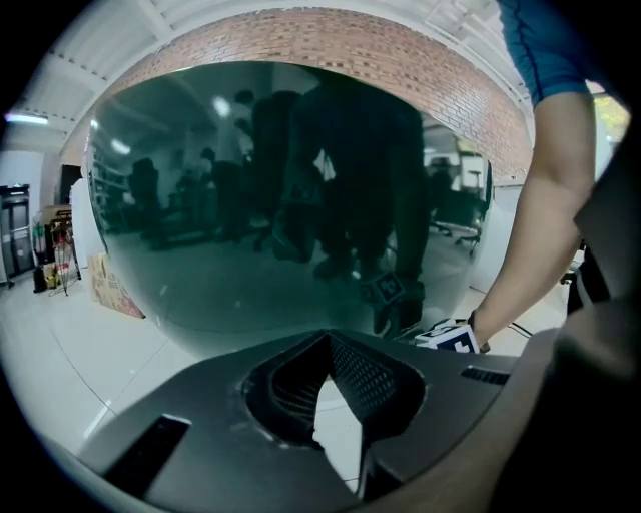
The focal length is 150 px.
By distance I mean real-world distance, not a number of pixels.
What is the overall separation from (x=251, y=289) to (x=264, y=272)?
3.2 centimetres

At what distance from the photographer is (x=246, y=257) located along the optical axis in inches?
7.12

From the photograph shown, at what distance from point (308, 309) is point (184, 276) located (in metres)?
0.185

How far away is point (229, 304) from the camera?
0.621 feet

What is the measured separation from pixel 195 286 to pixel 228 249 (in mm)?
73

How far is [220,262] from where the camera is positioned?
0.172 meters

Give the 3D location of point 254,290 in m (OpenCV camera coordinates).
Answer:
(-0.096, 0.053, 0.196)

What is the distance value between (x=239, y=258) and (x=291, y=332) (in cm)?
14.7

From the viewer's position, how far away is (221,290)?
7.11 inches

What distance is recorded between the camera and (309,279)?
0.214m

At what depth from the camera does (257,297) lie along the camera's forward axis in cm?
20.0

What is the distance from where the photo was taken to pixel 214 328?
191 millimetres

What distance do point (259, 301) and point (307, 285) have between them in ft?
0.243

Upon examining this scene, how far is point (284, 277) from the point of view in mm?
203

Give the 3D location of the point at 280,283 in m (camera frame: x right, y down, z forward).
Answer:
(-0.060, 0.043, 0.203)

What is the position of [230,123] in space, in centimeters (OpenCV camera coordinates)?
(-10.2, -14.1, 12.0)

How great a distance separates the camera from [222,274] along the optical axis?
17.7 centimetres
